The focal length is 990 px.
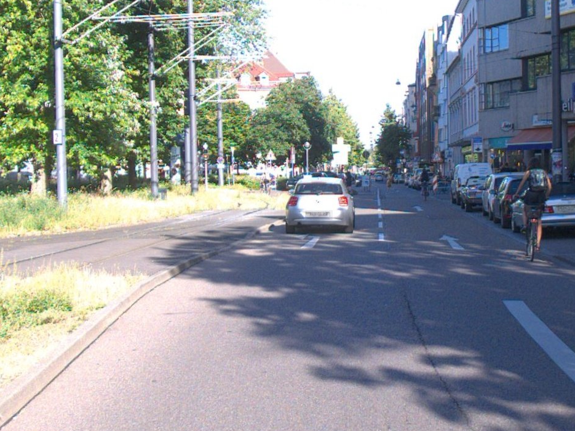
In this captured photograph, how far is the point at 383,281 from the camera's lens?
47.1 feet

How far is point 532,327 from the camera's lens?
1003 cm

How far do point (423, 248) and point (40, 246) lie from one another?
8038 millimetres

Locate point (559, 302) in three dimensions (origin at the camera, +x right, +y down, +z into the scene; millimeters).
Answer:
(3308, 1009, 12034)

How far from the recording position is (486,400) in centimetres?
690

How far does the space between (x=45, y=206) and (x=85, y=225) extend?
1200mm

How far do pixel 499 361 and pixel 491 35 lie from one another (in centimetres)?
6658

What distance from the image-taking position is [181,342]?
30.1ft

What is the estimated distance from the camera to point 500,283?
14.1 m

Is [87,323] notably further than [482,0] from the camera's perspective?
No

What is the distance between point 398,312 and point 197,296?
9.24ft

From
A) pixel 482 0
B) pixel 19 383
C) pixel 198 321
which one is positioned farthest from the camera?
pixel 482 0

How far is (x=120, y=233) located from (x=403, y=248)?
8692mm

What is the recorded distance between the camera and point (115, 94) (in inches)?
1286

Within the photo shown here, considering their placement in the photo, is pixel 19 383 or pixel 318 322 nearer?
pixel 19 383

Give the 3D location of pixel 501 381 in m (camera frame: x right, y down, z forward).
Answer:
(1.61, 1.19, 7.48)

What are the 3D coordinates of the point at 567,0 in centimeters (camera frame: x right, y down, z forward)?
(1260, -919, 4404)

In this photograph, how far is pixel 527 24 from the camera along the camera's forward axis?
2172 inches

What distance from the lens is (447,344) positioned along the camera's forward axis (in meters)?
9.08

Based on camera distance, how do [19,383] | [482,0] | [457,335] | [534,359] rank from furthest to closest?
[482,0] > [457,335] > [534,359] > [19,383]

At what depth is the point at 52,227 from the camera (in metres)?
26.6

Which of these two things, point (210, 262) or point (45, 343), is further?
point (210, 262)

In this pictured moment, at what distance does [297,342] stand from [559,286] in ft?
18.6
